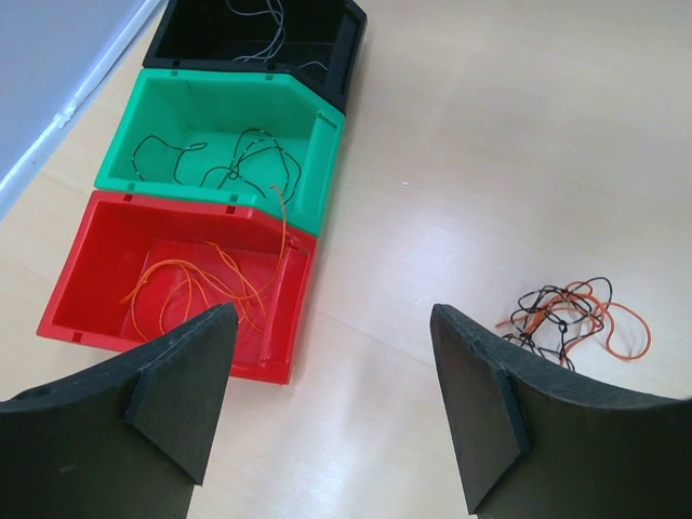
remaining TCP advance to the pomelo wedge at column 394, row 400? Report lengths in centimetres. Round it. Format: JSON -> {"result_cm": null}
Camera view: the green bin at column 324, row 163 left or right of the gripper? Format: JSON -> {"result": "left"}
